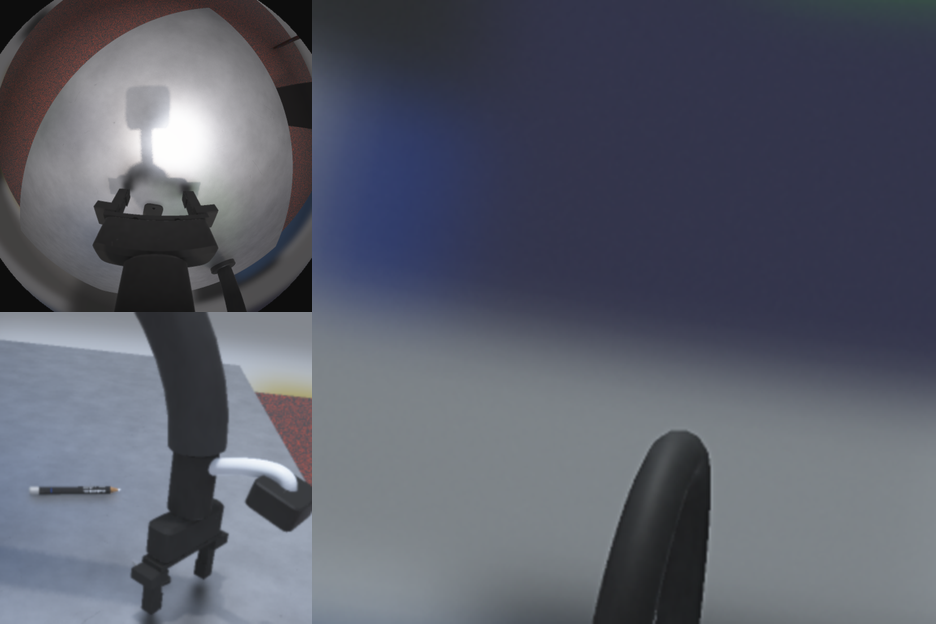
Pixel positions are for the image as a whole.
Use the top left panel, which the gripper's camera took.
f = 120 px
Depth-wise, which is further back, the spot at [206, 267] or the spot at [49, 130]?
The farther one is the spot at [206, 267].
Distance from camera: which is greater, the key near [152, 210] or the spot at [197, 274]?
That's the spot at [197, 274].
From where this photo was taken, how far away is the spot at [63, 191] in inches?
The depth is 6.0 inches.
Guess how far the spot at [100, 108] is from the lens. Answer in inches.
It's 4.7 inches away.
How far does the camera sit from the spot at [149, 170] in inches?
Looks like 5.4 inches.
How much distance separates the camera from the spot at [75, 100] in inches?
4.6 inches, roughly.
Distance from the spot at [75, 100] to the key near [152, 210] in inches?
Roughly 7.2 inches in a straight line.
